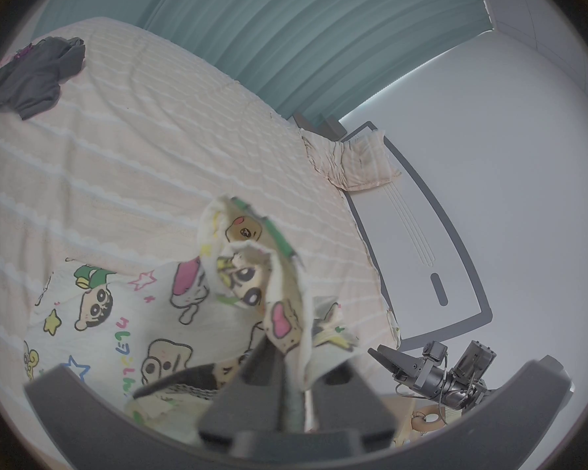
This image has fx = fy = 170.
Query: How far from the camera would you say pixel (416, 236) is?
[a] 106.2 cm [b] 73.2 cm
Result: [b] 73.2 cm
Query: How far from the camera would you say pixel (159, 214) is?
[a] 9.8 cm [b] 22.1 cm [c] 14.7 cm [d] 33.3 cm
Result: [b] 22.1 cm
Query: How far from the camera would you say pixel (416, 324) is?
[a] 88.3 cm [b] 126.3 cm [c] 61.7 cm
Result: [c] 61.7 cm
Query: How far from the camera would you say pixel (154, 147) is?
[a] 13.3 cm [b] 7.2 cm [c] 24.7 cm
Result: [c] 24.7 cm
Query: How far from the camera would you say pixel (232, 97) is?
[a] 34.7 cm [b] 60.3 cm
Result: [b] 60.3 cm
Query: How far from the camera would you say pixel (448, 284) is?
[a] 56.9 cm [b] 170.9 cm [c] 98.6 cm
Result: [a] 56.9 cm
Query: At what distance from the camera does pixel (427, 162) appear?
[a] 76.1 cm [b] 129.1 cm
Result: [a] 76.1 cm
